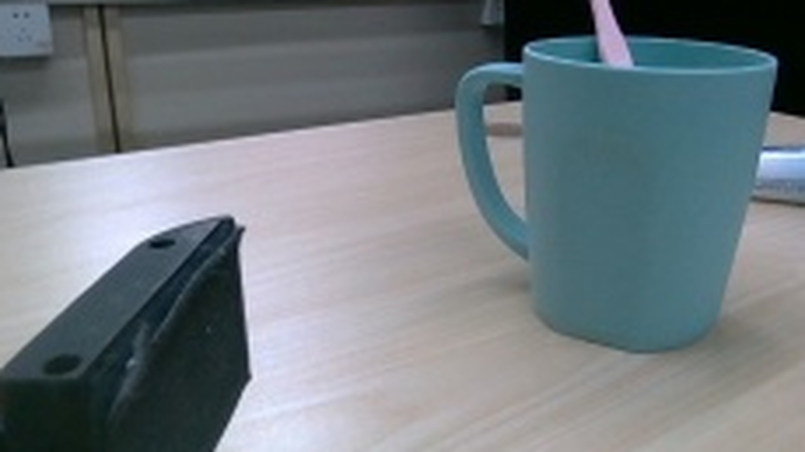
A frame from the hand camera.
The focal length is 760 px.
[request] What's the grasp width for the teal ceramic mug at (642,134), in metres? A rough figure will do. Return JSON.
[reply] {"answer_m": 0.11}
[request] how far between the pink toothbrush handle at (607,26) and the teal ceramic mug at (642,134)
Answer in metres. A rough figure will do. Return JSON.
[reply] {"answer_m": 0.08}
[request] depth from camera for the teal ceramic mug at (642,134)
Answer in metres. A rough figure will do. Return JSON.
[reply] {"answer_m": 0.24}
